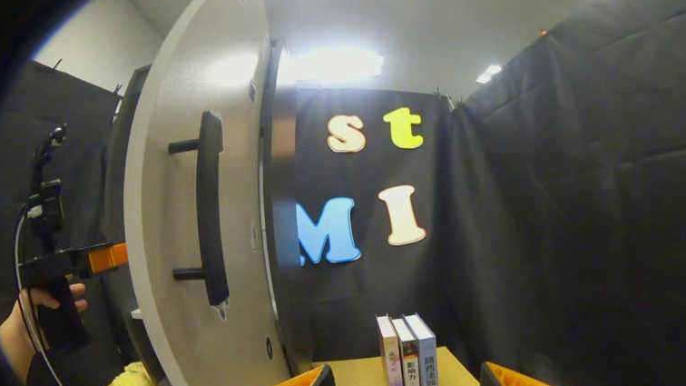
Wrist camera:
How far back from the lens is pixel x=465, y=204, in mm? 1146 millimeters
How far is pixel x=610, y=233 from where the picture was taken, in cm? 47.6 centimeters
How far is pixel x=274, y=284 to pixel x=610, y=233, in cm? 77.2 centimeters
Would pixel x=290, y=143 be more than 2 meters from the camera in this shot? Nope
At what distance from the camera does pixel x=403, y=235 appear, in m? 1.184 meters
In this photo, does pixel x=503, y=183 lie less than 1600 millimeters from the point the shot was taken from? Yep
